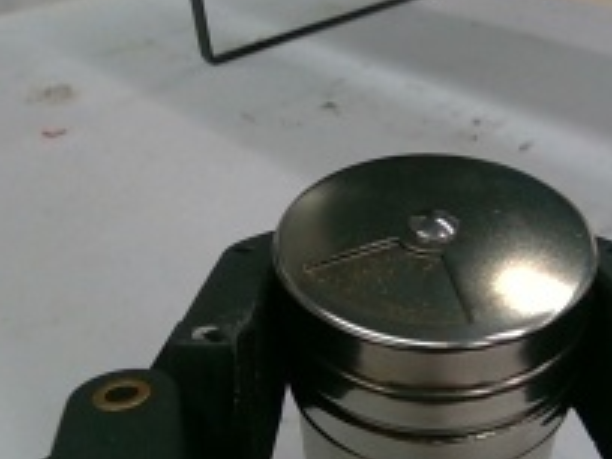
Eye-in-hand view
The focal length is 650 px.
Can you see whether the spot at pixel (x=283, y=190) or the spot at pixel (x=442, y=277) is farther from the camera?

The spot at pixel (x=283, y=190).

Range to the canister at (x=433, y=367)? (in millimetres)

63 mm.

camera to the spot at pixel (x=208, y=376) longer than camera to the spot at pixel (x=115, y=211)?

No.

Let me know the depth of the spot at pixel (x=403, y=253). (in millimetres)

73 mm.

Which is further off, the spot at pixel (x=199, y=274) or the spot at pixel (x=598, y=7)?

The spot at pixel (x=598, y=7).

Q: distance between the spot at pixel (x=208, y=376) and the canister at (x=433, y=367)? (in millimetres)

24 mm.

